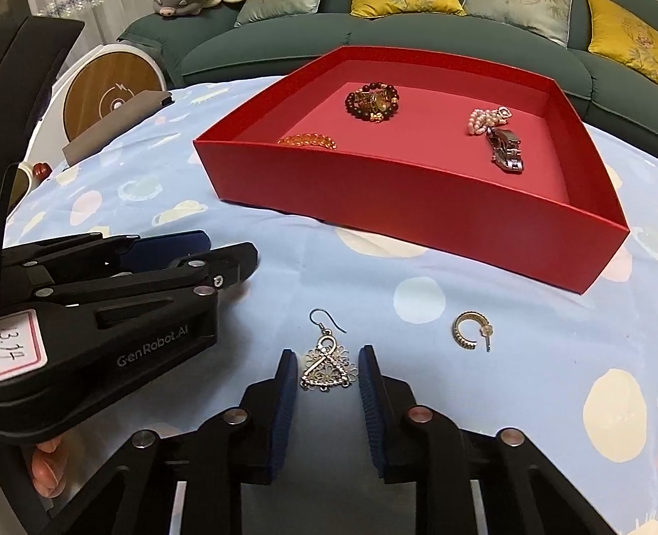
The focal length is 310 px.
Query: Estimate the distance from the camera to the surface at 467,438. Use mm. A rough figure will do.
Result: 68 mm
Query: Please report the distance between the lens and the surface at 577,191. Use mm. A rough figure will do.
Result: 152 mm
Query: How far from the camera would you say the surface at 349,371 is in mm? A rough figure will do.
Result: 124 mm
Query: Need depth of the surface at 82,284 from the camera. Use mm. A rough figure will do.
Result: 77 mm
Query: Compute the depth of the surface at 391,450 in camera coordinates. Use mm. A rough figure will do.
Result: 67 mm
